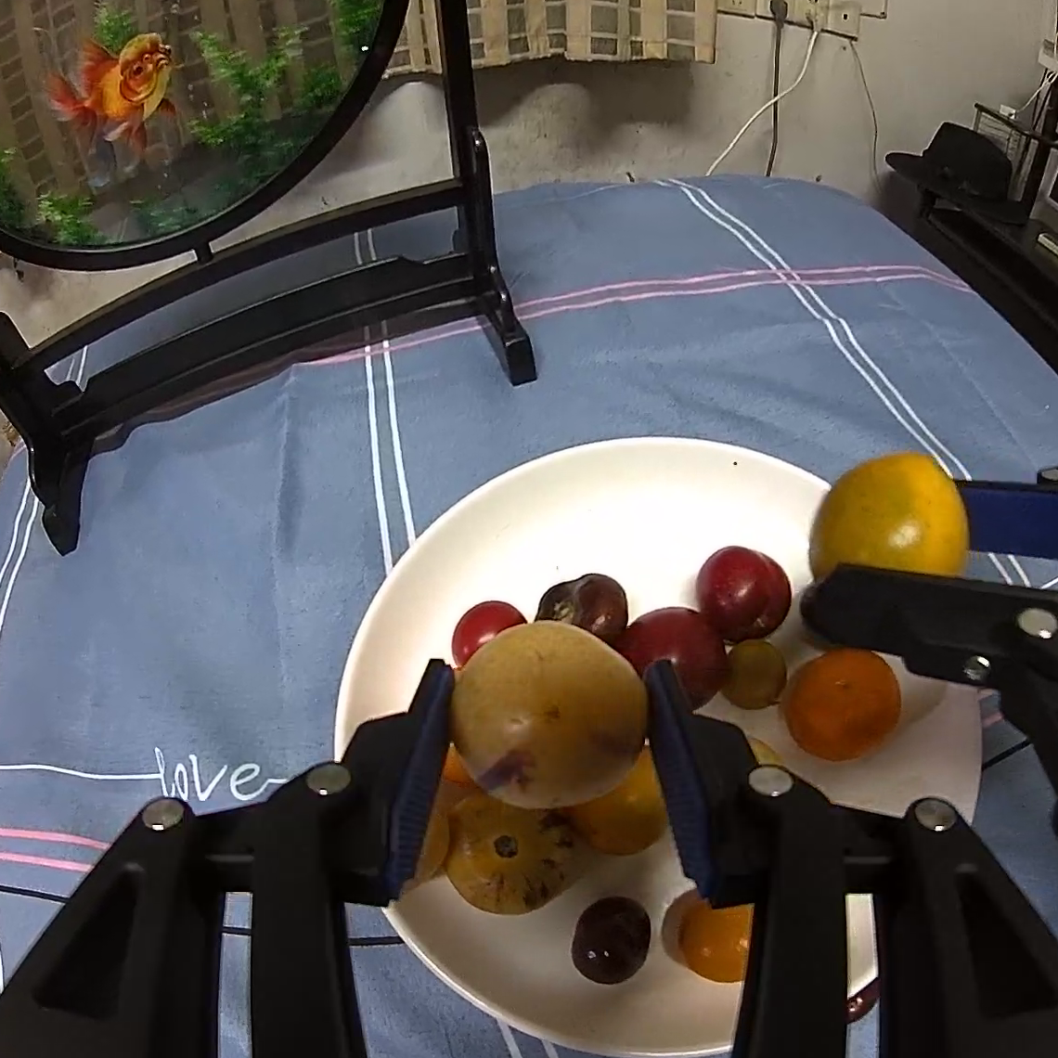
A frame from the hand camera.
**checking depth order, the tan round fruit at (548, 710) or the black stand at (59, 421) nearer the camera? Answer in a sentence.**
The closer one is the tan round fruit.

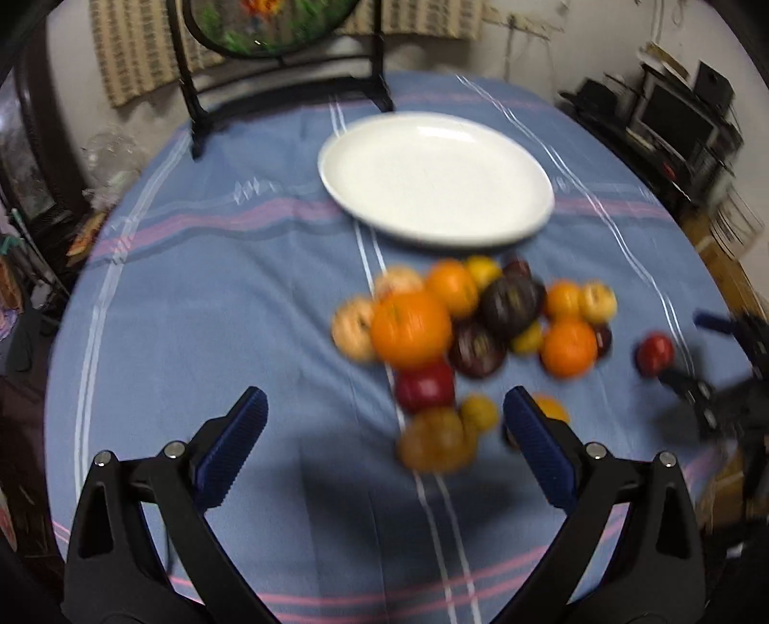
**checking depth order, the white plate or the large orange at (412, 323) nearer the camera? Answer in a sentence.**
The closer one is the large orange.

